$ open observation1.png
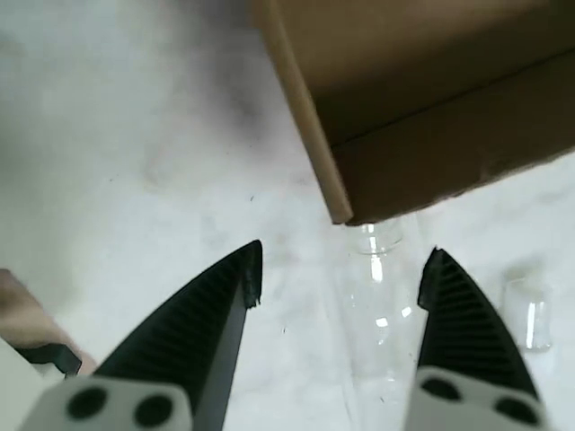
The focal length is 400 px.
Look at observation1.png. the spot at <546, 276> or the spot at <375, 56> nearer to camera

The spot at <375, 56>

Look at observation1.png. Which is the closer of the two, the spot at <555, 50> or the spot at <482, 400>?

The spot at <482, 400>

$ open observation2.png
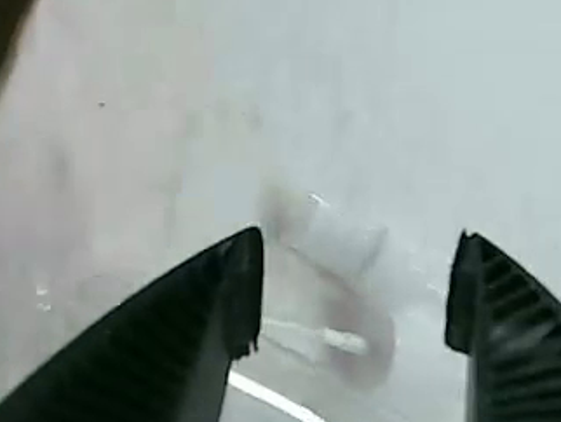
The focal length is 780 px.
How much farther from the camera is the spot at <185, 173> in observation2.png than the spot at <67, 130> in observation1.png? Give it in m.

0.090m

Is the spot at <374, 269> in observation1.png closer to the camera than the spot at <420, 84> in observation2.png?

Yes

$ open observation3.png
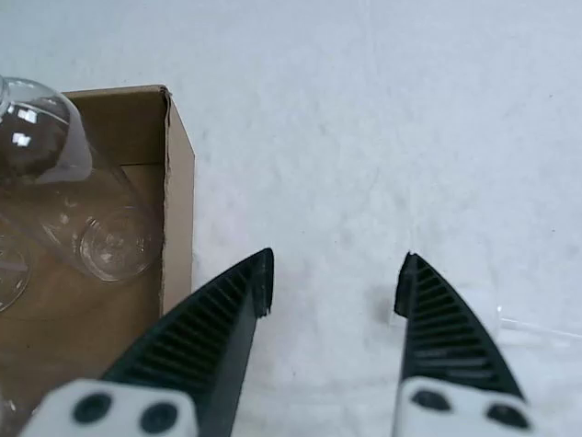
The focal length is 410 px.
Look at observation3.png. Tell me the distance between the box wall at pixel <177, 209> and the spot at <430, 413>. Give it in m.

0.140m

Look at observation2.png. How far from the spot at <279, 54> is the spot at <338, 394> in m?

0.114m

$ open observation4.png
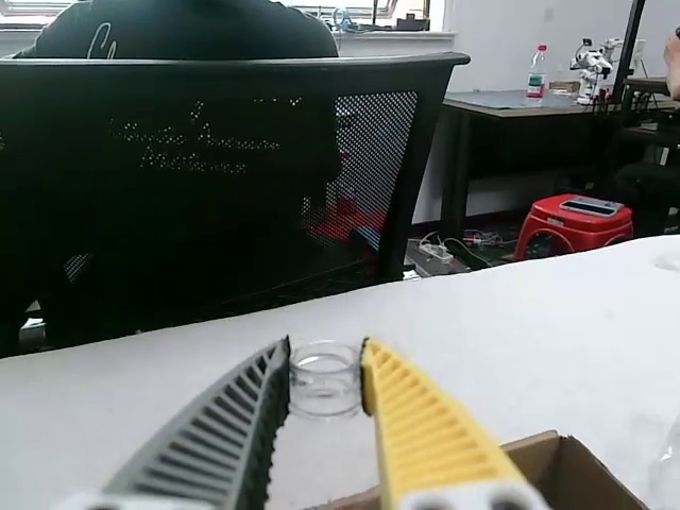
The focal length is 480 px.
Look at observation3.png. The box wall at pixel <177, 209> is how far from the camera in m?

0.186m

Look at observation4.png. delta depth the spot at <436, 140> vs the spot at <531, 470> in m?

1.892m

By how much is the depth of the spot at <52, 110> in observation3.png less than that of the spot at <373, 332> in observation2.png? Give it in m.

0.111m

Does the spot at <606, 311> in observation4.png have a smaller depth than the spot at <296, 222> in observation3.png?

No

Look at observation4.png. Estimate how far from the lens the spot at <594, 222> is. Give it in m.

1.381m

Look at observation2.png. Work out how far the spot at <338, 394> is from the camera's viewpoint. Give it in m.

0.227m

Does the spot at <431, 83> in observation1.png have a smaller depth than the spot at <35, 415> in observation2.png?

No

